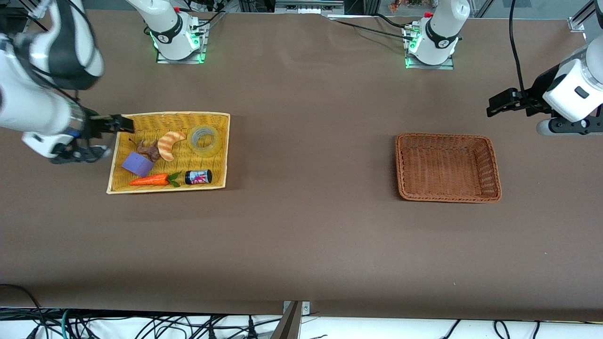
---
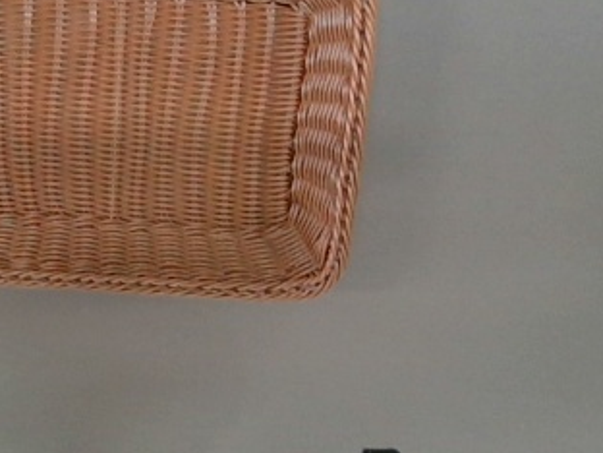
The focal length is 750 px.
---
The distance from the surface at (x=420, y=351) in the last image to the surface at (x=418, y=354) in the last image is 0.004 m.
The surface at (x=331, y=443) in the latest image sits 0.676 m from the camera.
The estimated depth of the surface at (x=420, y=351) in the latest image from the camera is 0.662 m.
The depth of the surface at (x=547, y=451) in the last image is 0.719 m.
